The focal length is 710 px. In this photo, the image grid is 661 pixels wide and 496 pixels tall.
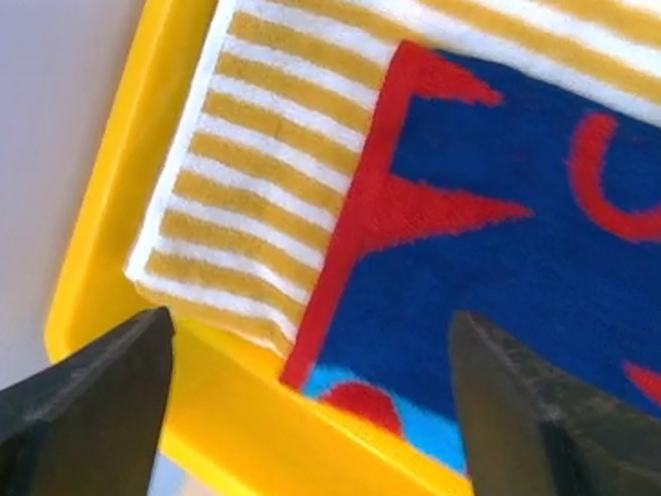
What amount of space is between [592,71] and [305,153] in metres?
0.099

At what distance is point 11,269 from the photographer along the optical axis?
0.268 meters

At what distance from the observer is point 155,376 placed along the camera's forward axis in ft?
0.443

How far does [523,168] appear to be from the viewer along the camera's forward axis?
0.746 feet

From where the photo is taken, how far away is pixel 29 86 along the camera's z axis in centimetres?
22.9

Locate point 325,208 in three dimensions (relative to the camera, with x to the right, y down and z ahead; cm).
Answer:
(-0.2, -1.4, 25.4)

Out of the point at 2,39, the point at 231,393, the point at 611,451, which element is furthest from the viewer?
the point at 231,393

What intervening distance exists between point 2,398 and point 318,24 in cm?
17.9

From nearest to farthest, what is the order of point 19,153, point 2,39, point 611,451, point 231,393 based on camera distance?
point 611,451 → point 2,39 → point 19,153 → point 231,393

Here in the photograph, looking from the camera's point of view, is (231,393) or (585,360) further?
(231,393)

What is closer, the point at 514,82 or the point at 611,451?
the point at 611,451

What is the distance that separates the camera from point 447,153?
0.234 meters

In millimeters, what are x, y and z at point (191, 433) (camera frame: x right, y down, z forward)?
(-52, 70, 267)

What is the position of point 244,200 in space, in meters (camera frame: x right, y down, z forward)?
(-0.032, -0.017, 0.263)

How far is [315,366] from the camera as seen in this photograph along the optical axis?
261 mm

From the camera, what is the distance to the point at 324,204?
0.255 meters

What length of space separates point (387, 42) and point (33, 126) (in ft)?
0.402

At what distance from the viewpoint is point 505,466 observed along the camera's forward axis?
0.335ft

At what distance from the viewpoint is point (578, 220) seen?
0.735 feet

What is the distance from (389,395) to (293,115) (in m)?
0.105

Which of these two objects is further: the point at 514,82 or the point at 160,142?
the point at 160,142

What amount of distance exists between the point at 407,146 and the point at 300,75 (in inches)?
1.81

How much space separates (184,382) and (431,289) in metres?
0.112
